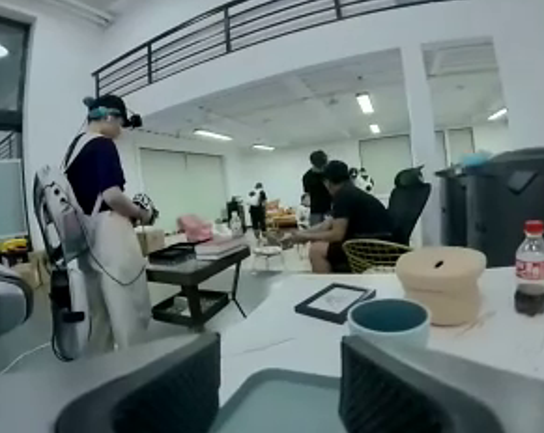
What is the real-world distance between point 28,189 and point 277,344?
5.52m

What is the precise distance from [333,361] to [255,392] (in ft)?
0.41

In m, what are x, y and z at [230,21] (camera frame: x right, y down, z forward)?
(-0.601, -2.796, 3.509)

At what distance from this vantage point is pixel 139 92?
433.4cm

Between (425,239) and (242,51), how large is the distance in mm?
3211

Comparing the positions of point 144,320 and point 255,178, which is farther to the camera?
point 255,178

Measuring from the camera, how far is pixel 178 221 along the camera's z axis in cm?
717.6

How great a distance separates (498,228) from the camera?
43.86 inches

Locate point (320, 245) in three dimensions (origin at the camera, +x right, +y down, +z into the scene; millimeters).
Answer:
(332, 199, 1906)

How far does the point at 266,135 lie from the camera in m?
6.22

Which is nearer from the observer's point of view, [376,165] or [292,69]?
[292,69]

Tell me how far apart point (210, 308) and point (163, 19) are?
491.8cm

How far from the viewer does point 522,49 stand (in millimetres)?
1546

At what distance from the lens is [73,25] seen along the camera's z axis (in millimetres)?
4302

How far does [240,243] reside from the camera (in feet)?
5.68

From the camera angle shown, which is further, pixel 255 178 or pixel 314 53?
pixel 255 178

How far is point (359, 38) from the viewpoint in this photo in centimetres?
270.2

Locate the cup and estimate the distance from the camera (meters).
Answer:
(389,320), 0.281 meters
